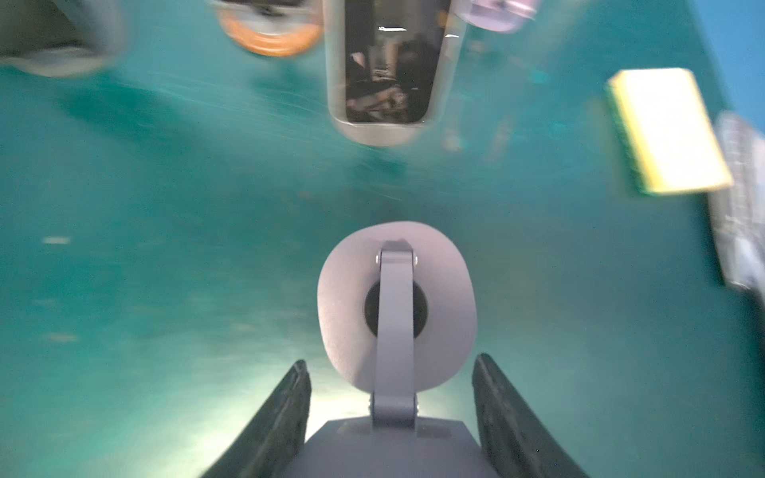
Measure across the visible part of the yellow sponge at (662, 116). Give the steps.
Physical size ≈ 11.8 cm
Edges: (644, 69), (690, 191)
Size in pixels = sqrt((690 - 644)^2 + (191 - 69)^2) = 130 px
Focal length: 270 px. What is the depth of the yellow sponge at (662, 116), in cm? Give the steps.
Distance from the camera = focal length * physical size / size in pixels = 270 * 11.8 / 130 = 24.5 cm
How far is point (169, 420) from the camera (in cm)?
17.2
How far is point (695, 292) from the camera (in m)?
0.242
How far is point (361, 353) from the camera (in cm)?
13.3
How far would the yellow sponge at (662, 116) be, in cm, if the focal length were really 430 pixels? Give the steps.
Distance from the camera = focal length * physical size / size in pixels = 430 * 11.8 / 130 = 39.0 cm
